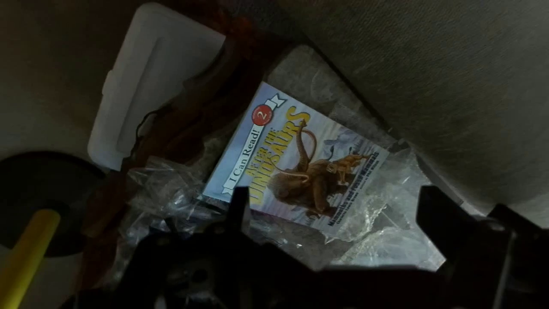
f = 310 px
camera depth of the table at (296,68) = 15 inches
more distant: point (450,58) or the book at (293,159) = the book at (293,159)
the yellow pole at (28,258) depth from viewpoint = 28 inches
